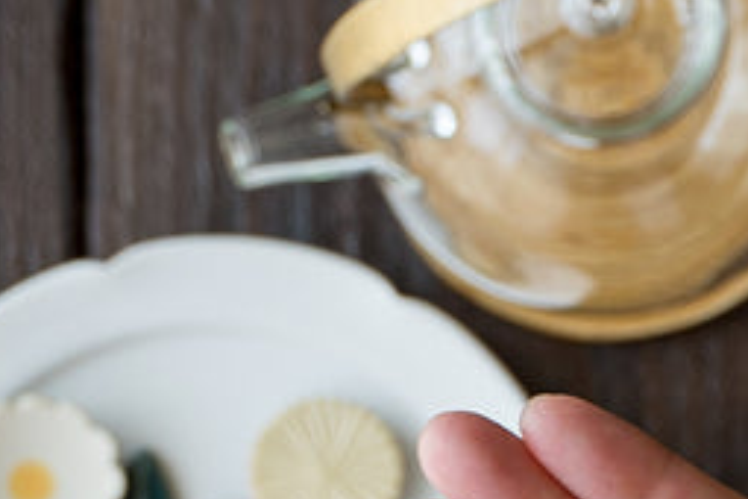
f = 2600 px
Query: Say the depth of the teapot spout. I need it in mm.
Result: 529 millimetres
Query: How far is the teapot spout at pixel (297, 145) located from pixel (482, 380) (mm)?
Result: 62 millimetres
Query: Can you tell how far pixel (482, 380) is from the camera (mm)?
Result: 545 millimetres
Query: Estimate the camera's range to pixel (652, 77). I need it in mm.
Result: 521 millimetres
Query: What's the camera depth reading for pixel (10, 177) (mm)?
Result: 563 millimetres
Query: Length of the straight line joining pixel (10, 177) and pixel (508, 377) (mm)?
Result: 119 millimetres
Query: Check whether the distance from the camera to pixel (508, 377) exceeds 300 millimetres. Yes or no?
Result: yes
